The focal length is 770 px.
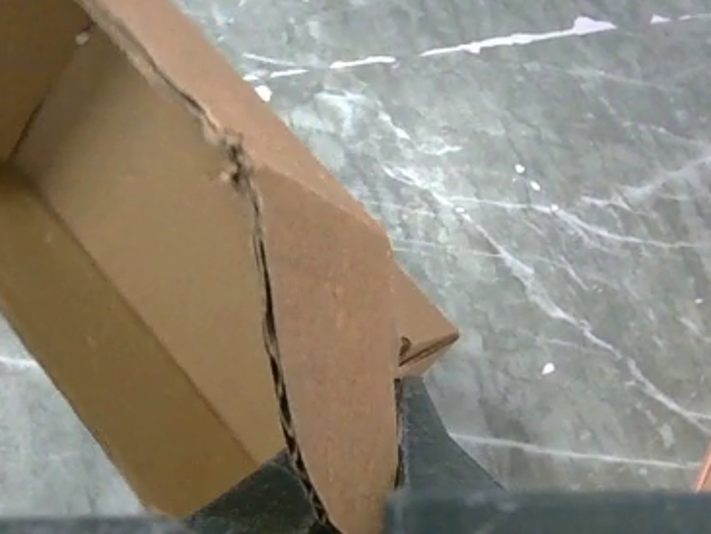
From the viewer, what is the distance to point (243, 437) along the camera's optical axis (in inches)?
9.23

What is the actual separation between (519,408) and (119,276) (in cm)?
15.9

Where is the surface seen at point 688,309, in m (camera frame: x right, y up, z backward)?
(0.143, -0.018, -0.317)

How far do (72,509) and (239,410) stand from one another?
0.313ft

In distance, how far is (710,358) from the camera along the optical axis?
0.309 m

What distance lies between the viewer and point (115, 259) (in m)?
0.263

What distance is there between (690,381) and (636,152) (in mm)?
110

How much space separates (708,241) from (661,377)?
0.228ft

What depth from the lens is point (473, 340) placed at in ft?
1.019

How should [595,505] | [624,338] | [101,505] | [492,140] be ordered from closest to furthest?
1. [595,505]
2. [101,505]
3. [624,338]
4. [492,140]

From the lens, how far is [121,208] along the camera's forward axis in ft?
0.866

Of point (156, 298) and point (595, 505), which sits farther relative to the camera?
point (156, 298)

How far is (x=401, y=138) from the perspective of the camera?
348mm

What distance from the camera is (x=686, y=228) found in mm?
332

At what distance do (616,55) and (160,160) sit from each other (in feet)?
0.755

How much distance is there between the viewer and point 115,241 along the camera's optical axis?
264mm

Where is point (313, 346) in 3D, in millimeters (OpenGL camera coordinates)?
(-5, -9, -86)

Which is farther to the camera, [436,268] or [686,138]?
[686,138]

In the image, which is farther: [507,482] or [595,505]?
[507,482]

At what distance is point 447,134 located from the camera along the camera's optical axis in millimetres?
349

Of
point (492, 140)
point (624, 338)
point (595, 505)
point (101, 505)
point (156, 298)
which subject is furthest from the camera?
point (492, 140)

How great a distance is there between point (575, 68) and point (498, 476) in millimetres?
199

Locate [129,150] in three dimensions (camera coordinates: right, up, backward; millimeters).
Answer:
(-75, 39, -264)
